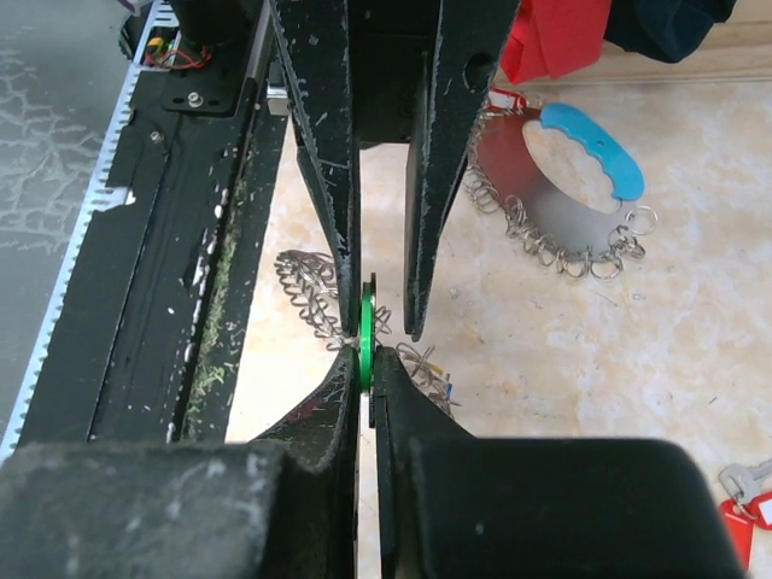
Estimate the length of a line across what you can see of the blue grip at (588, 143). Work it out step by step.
True span ≈ 11.7 cm
Endpoints: (550, 104), (640, 196)
Span in the image = √((640 - 550)² + (196 - 104)²) = 129 px
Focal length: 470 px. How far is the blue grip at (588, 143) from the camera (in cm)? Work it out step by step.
Depth = focal length · true span / span in the image = 470 · 11.7 / 129 = 42.6 cm
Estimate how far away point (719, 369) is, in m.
0.355
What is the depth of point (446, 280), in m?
0.386
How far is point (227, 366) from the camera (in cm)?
38.0
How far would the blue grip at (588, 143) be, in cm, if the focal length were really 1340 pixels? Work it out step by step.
Depth = focal length · true span / span in the image = 1340 · 11.7 / 129 = 121.5 cm
